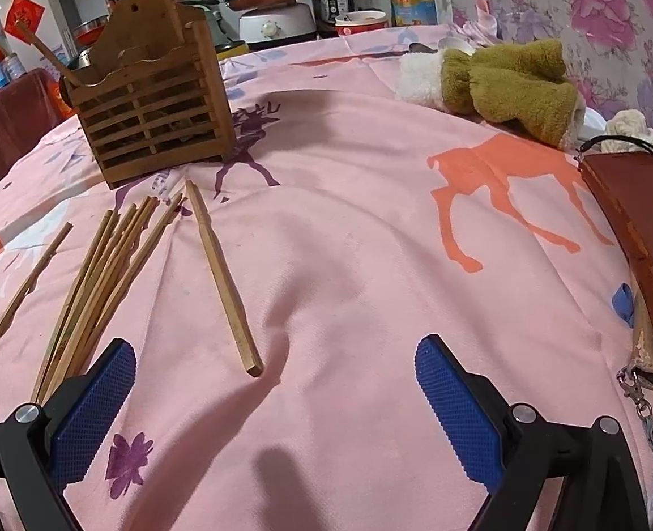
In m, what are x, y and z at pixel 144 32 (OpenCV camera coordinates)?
(-0.178, -0.238, 0.259)

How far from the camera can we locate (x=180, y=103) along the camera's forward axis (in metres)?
0.272

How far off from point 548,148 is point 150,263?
329mm

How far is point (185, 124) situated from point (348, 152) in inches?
6.00

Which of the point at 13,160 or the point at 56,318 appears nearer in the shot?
the point at 56,318

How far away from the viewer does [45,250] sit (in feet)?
0.844

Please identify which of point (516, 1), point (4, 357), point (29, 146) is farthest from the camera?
point (29, 146)

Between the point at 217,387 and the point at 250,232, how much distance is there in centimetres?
11.1

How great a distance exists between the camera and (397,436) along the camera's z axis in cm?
12.5

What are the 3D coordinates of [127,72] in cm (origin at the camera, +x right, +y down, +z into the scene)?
(-17.4, -17.3, 24.0)

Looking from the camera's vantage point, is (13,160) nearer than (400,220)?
No

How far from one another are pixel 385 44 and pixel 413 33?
76 mm

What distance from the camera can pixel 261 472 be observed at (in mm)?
120

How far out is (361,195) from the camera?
9.19 inches

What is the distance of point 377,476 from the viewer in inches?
4.51

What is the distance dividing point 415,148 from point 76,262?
0.981 ft

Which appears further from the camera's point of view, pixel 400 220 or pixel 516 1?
pixel 516 1

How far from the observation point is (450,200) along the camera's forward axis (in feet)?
0.709

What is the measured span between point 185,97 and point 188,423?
0.265 m

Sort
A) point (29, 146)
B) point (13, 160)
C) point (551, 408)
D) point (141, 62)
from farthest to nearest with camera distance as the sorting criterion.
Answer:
point (29, 146)
point (13, 160)
point (141, 62)
point (551, 408)

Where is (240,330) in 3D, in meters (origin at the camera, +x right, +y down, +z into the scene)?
(-0.041, 0.032, 0.166)

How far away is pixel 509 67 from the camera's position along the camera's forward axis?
0.237m

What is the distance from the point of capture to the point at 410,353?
150 millimetres
